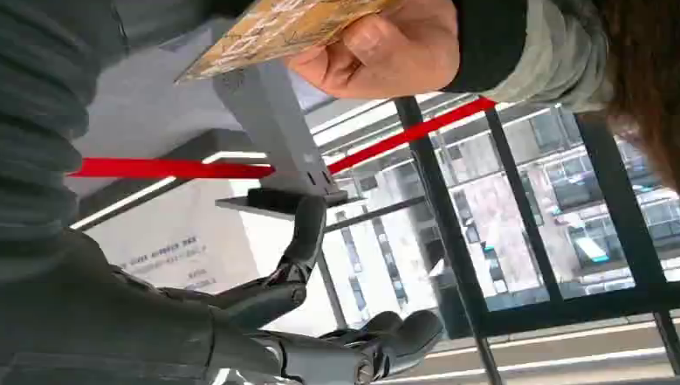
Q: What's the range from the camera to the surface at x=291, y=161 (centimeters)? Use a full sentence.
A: The estimated depth of the surface at x=291, y=161 from the camera is 120.8 cm.
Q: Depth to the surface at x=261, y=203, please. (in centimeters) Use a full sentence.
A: In this image, the depth of the surface at x=261, y=203 is roughly 118.4 cm.
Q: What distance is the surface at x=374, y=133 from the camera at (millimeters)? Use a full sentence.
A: The surface at x=374, y=133 is at a depth of 3950 mm.
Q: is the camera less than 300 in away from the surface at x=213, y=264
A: yes
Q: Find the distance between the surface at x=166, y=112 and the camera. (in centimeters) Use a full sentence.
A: The distance between the lens and the surface at x=166, y=112 is 269.0 cm.
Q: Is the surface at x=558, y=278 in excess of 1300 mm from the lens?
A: yes
